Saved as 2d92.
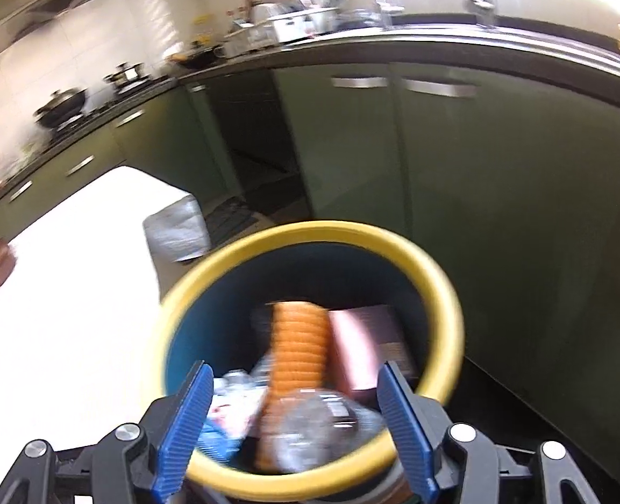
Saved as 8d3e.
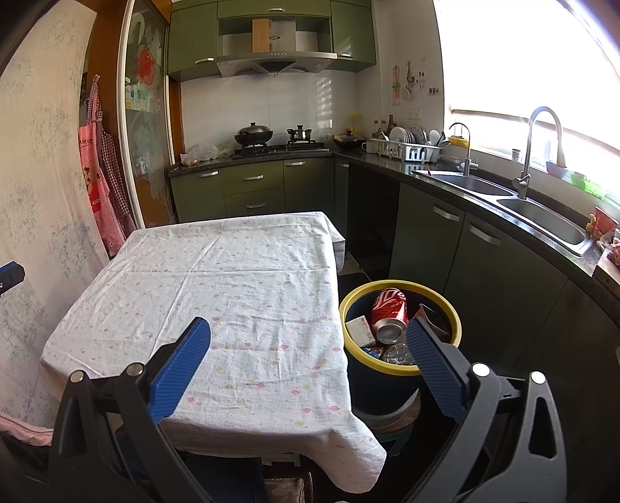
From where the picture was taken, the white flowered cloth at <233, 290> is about 0.408 m away.
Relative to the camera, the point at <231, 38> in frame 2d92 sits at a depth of 1.261 m.
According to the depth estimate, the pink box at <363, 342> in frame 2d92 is 0.262 m from the camera.
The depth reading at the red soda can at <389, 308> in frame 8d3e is 0.420 m.
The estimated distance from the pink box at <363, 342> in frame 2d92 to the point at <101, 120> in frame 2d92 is 1.564 m.
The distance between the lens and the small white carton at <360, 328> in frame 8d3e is 0.393 m.
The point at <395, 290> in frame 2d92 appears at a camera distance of 0.265 m.
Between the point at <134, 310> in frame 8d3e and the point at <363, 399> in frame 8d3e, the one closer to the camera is the point at <134, 310> in frame 8d3e.
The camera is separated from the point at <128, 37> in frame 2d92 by 1.470 m.
